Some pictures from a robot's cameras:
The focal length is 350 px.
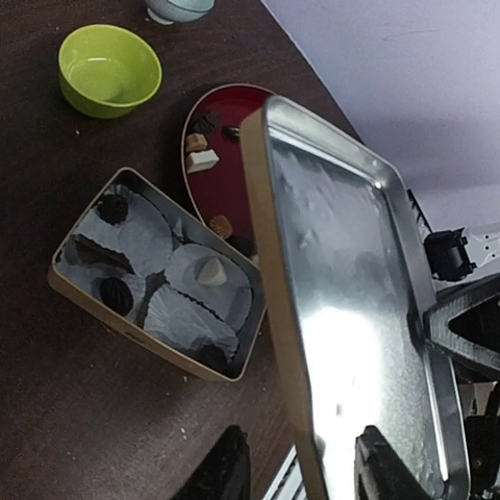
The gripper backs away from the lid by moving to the left.
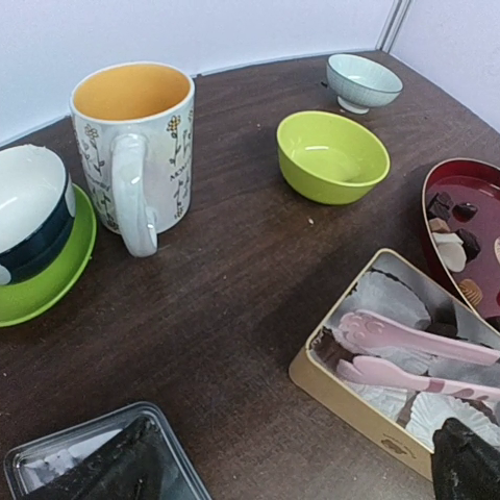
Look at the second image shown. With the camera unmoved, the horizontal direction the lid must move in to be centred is right.
